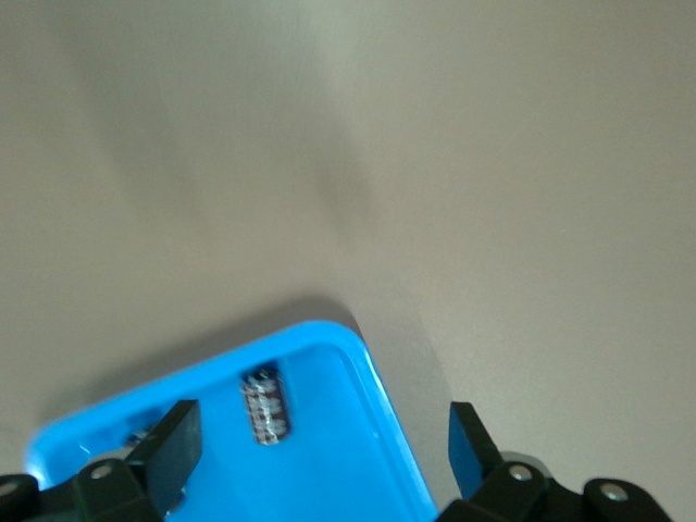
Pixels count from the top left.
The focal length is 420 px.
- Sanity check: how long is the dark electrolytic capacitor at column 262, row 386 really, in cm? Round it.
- About 5 cm.
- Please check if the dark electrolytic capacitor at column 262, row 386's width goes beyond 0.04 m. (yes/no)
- No.
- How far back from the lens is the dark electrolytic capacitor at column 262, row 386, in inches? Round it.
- About 11 in.
